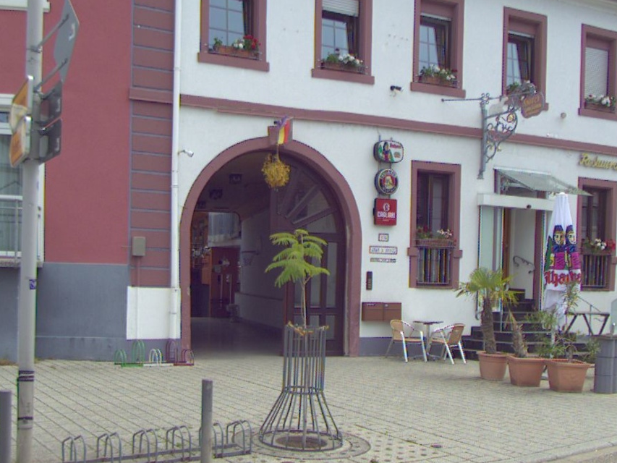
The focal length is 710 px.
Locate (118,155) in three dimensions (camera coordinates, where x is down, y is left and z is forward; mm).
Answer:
(-1226, 3195, 11870)

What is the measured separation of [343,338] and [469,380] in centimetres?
366

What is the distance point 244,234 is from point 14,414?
19.2 m

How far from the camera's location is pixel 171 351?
11986 mm

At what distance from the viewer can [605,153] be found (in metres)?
17.6

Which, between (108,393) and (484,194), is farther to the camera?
(484,194)

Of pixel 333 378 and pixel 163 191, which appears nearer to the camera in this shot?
pixel 333 378

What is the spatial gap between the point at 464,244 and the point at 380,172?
262 cm

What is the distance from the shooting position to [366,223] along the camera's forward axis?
14.2 metres

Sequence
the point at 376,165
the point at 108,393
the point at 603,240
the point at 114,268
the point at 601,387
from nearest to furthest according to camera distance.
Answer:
1. the point at 108,393
2. the point at 601,387
3. the point at 114,268
4. the point at 376,165
5. the point at 603,240

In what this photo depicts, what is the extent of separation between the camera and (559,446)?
6900mm

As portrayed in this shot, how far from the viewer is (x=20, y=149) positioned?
16.4 feet

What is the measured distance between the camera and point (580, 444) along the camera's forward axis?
23.4 feet

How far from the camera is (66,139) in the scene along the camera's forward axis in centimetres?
1172

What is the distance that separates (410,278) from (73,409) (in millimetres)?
8785

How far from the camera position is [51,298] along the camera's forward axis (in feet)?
37.6

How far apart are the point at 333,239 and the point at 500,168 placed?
4.34 meters

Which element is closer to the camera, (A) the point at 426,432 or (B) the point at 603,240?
(A) the point at 426,432

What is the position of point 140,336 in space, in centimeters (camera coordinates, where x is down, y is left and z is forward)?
(170, 286, 1181)

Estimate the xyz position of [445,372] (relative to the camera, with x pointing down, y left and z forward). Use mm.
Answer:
(2169, -2180, 11479)

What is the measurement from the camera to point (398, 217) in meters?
14.6

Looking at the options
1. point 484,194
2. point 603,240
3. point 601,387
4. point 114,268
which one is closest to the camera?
point 601,387

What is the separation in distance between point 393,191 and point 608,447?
8.11m
